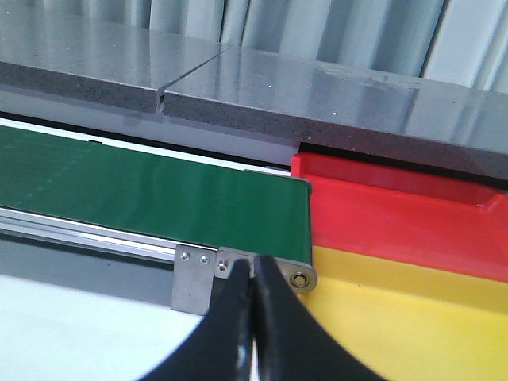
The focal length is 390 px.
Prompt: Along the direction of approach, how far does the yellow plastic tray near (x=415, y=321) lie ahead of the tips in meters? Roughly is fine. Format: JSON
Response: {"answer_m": 0.20}

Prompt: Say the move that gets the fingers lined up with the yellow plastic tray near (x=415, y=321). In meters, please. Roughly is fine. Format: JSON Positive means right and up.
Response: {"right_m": 0.15, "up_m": -0.18}

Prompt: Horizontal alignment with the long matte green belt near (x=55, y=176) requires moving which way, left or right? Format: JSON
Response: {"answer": "left"}

